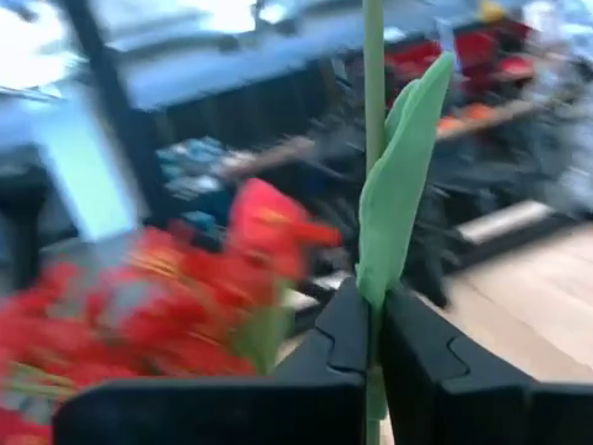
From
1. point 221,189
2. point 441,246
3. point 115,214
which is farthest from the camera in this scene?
point 115,214

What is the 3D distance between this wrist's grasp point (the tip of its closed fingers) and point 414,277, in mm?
358

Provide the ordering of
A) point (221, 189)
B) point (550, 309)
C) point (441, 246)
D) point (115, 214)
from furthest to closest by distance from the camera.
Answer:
point (115, 214)
point (221, 189)
point (550, 309)
point (441, 246)

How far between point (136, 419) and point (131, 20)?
4943 mm

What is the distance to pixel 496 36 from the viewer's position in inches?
156.78

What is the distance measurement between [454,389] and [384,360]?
0.113 ft

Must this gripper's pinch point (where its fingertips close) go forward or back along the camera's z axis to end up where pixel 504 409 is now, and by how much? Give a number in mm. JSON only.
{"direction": "back", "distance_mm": 69}

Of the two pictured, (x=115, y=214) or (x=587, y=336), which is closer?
(x=587, y=336)

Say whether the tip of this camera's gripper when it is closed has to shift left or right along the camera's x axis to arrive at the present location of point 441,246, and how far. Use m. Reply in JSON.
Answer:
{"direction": "right", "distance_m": 0.143}

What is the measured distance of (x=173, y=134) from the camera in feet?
14.38

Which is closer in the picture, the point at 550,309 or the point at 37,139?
the point at 550,309

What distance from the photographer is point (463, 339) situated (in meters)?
0.07

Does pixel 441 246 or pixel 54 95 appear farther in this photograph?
pixel 54 95

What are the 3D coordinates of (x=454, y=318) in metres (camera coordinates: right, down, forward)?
(0.239, 0.145, 0.581)

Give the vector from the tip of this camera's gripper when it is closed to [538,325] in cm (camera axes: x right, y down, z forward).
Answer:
(30.2, 11.9, 39.4)

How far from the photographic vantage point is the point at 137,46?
4266mm

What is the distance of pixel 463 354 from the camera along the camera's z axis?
0.06 metres

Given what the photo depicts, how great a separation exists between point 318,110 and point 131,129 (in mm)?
4060

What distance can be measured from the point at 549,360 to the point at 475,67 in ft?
14.14

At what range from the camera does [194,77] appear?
4355mm

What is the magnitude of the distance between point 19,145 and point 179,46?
2051mm

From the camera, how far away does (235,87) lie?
4359 mm

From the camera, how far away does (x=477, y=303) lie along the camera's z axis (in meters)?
0.59

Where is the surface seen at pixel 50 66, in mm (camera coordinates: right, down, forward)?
(-2568, -1641, 4438)

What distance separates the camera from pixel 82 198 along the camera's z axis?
4.79 metres

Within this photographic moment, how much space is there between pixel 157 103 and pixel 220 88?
0.68 metres

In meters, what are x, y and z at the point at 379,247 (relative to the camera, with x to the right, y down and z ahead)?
(0.021, 0.006, 0.096)
